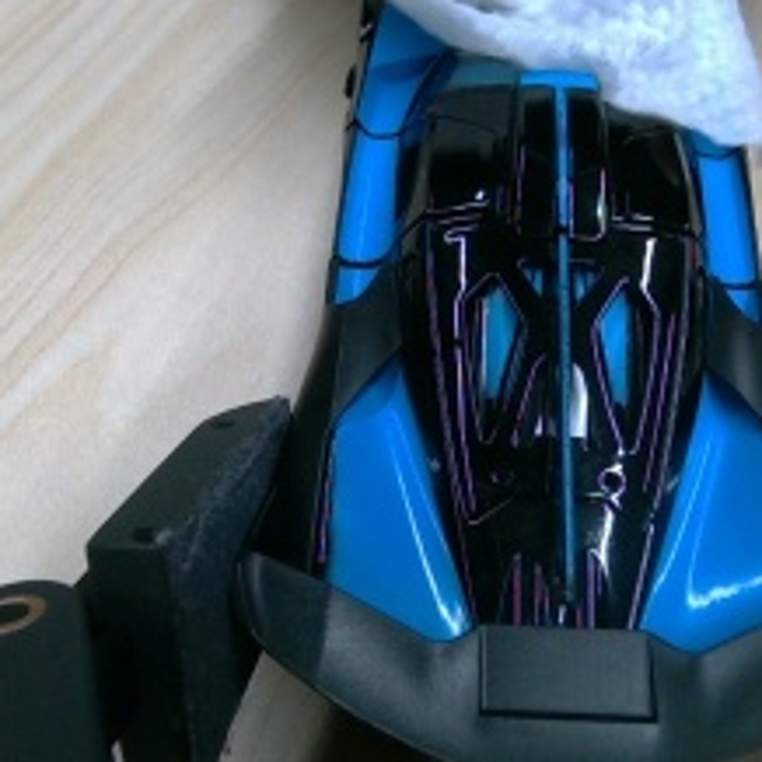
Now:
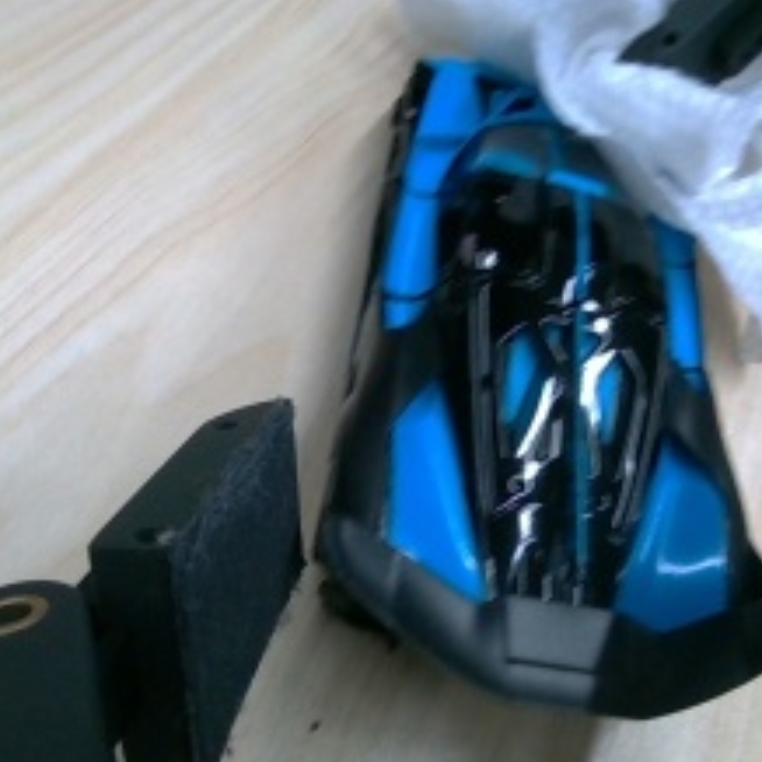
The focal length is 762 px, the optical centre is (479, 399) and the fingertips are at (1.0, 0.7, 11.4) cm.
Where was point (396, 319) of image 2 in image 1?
[351, 291]
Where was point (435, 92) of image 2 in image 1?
[388, 12]
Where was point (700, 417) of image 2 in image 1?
[753, 348]
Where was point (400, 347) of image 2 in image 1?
[342, 326]
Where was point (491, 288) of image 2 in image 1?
[459, 235]
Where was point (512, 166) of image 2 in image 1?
[481, 77]
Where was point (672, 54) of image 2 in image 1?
out of view
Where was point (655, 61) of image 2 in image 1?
out of view
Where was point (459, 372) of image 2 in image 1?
[421, 344]
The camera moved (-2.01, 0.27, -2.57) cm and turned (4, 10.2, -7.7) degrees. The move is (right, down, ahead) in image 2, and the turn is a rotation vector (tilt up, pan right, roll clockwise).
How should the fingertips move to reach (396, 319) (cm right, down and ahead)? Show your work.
Same point in image 1: (351, 291)
Lens distortion: small
With the camera's turn undone = (351, 291) rotated by (-4, -10.2, 7.7) degrees = (221, 315)
Disparity in x = 221 - 396 = -175 px
Pixels from centre = 221 - 479 = -258 px
Depth = (focal length * move right - pixels from centre * move ahead) / disparity = (762 * (-2.01) - (-258) * (-2.57)) / (-175) = (-1531.62 - 663.06) / (-175) = -2194.68 / (-175) = 12.5 cm
Right of the camera = (x - centre x) * depth / focal length = (396 - 479) * 12.5 / 762 = -1.4 cm
Down from the camera = (y - centre y) * depth / focal length = (319 - 399) * 12.5 / 762 = -1.3 cm
From the fingertips = (right, down, depth) - fingertips = (-1.4, -1.3, 12.5) - (1.0, 0.7, 11.4) = (-2.4, -2.0, 1.1) cm
Is that point where the fingertips would close? no
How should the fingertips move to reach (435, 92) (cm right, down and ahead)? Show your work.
Same point in image 1: (388, 12)
Lens distortion: small
With the camera's turn undone = (388, 12) rotated by (-4, -10.2, 7.7) degrees = (302, 48)
Disparity in x = 302 - 435 = -133 px
Pixels from centre = 302 - 479 = -177 px
Depth = (focal length * move right - pixels from centre * move ahead) / disparity = (762 * (-2.01) - (-177) * (-2.57)) / (-133) = (-1531.62 - 454.89) / (-133) = -1986.51 / (-133) = 14.9 cm
Right of the camera = (x - centre x) * depth / focal length = (435 - 479) * 14.9 / 762 = -0.9 cm
Down from the camera = (y - centre y) * depth / focal length = (92 - 399) * 14.9 / 762 = -6.0 cm
From the fingertips = (right, down, depth) - fingertips = (-0.9, -6.0, 14.9) - (1.0, 0.7, 11.4) = (-1.9, -6.7, 3.5) cm
Is that point where the fingertips would close? no
